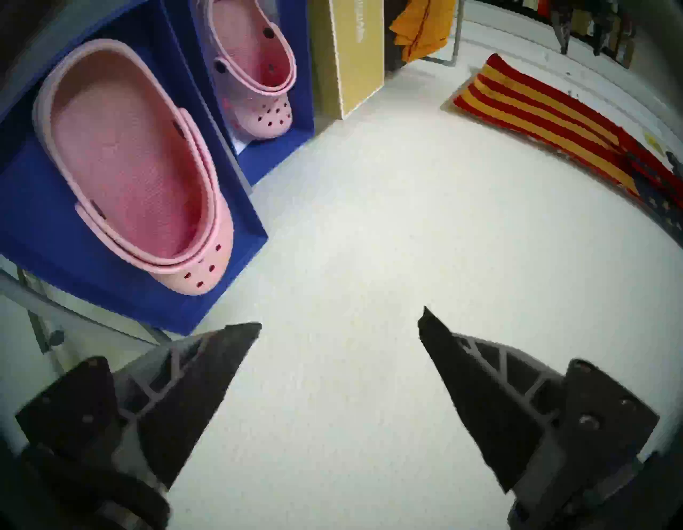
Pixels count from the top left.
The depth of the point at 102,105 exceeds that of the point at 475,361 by 2.2 inches.
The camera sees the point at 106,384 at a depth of 2.1 inches.
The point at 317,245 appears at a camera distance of 15.1 inches.
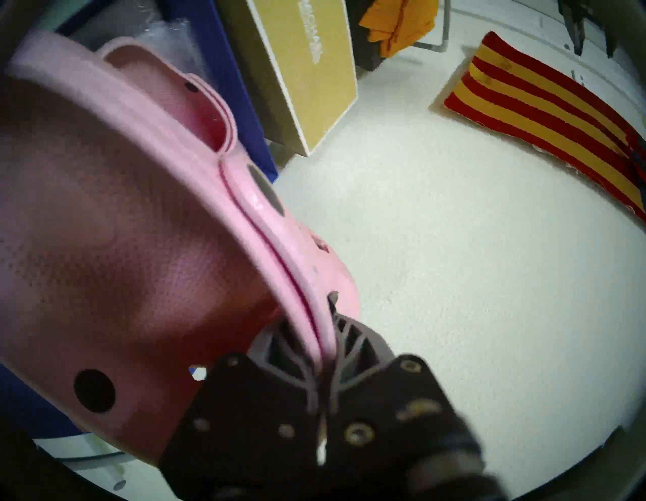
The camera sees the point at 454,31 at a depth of 22.2 inches.
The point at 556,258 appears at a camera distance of 11.9 inches.
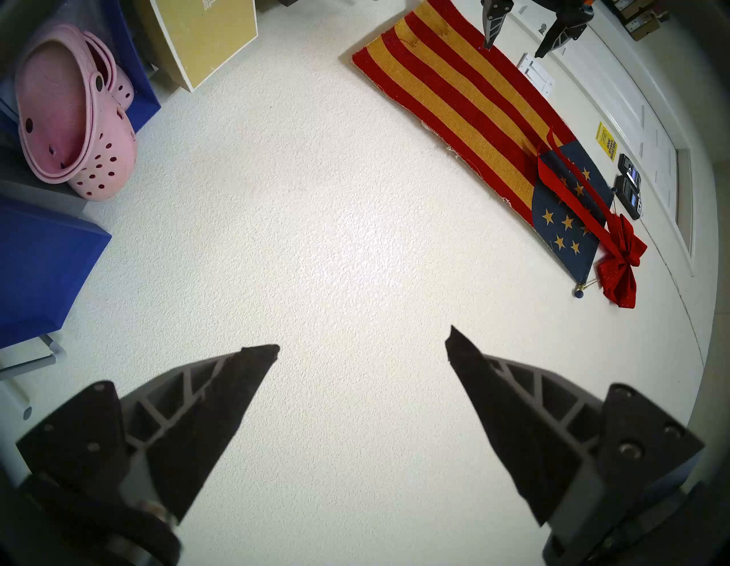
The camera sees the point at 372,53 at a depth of 19.1 inches.
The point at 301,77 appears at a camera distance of 18.3 inches.
